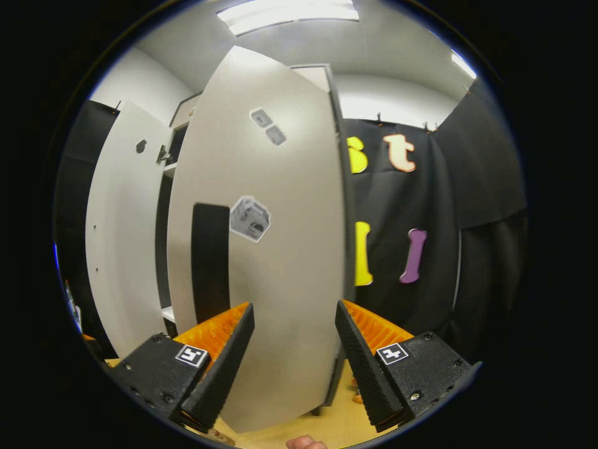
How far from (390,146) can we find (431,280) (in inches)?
37.51

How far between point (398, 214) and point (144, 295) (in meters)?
1.132

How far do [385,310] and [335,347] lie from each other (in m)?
0.722

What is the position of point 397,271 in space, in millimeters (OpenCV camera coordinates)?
(520, 265, 853)

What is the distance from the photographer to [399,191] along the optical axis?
92.0 centimetres

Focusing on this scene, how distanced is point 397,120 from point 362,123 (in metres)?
0.346

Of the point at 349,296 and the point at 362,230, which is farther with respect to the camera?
the point at 362,230

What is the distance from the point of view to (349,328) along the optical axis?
4.14 inches

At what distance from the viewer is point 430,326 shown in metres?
0.744

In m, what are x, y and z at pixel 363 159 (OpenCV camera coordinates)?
(0.370, -0.428, 0.970)

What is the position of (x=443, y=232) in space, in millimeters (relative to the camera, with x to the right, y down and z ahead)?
(868, 26, 852)

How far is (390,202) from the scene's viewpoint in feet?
2.995

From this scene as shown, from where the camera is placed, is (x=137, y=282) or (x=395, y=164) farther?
(x=395, y=164)

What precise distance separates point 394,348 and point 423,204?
1100mm

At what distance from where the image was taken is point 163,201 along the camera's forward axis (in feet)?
1.427

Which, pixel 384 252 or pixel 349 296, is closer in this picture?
pixel 349 296

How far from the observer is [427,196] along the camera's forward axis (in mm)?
908

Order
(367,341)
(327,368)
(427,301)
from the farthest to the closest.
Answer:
1. (427,301)
2. (327,368)
3. (367,341)

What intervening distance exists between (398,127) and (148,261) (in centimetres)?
157.8

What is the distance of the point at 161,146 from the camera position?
38.3cm

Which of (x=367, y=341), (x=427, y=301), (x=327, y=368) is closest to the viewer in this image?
(x=367, y=341)

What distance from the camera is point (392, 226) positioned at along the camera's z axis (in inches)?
35.23

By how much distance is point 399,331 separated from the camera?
0.087 metres
